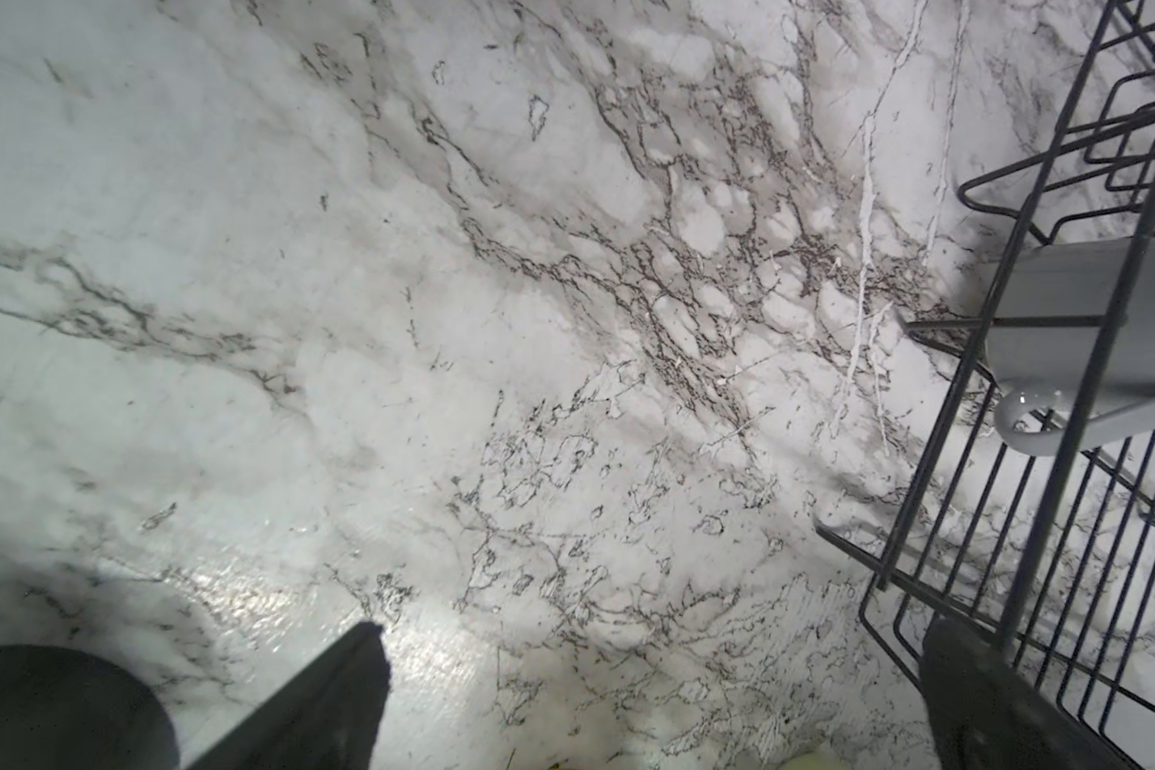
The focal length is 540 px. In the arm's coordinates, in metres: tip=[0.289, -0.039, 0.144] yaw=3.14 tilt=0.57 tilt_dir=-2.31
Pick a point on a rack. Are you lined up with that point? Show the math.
Rack: at (1071, 566)
Going straight down, the gripper lands at: (511, 457)
Offset right in the image ≈ 0.361 m
Offset up in the image ≈ -0.104 m
Image right, in the arm's axes = (cos(yaw), sin(yaw)) = (cos(3.14), sin(3.14)) = (-1.000, 0.002)
Image up, in the arm's axes = (-sin(yaw), cos(yaw)) = (-0.002, -1.000)
Move = offset right × image right + offset up × image up = 0.361 × (-1.000, 0.002) + (-0.104) × (-0.002, -1.000) = (-0.361, 0.105) m
New position = tip + move = (0.289, -0.039) + (-0.361, 0.105) = (-0.072, 0.066) m
Distance to move = √((-0.361)² + 0.105²) = 0.376 m
Lined up (within 0.02 m)? 0.376 ≥ 0.02, so no
